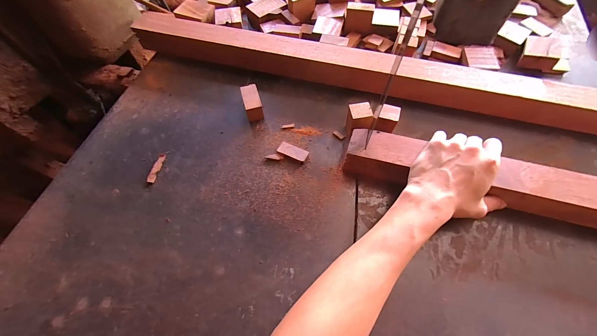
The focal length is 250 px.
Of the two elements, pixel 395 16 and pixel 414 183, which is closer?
pixel 414 183

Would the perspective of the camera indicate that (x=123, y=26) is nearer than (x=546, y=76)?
No

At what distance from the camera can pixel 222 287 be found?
1.054ft

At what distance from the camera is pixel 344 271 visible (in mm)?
259

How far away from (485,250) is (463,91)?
0.249 meters

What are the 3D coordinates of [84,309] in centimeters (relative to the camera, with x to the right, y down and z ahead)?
(-26.0, 17.2, 31.0)

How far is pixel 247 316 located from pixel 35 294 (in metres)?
0.269

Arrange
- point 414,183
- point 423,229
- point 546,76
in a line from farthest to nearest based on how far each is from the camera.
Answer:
point 546,76 → point 414,183 → point 423,229

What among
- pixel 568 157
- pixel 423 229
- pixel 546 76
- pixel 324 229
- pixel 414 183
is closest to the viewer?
pixel 423 229

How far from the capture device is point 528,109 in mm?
403

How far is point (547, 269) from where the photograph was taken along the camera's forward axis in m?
0.322

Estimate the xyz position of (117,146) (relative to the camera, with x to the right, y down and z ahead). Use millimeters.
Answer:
(-303, -36, 425)

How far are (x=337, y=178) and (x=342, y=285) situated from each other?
0.176 meters

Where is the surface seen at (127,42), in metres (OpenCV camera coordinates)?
(-0.402, -0.296, 0.598)

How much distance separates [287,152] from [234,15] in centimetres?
35.1

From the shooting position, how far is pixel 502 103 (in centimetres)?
41.1

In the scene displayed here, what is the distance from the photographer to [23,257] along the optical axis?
13.25 inches

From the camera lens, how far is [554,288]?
0.314m

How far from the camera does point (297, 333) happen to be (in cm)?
22.4

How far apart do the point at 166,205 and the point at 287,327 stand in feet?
0.812

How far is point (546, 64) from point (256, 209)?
0.584 metres

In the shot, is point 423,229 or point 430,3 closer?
point 423,229

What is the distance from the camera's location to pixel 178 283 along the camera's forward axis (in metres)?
0.324
